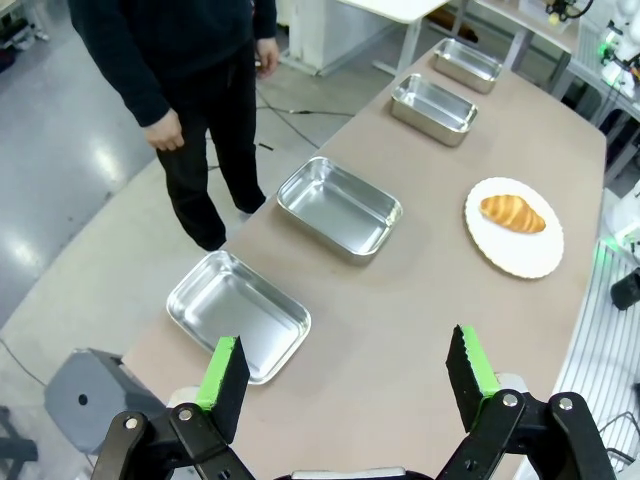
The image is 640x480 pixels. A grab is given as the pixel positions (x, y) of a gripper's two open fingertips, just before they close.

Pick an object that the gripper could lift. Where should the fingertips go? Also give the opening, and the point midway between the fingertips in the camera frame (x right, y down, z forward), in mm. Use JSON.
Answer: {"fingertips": [[315, 255], [335, 234]], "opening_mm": 50, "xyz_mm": [8, -1, 569]}

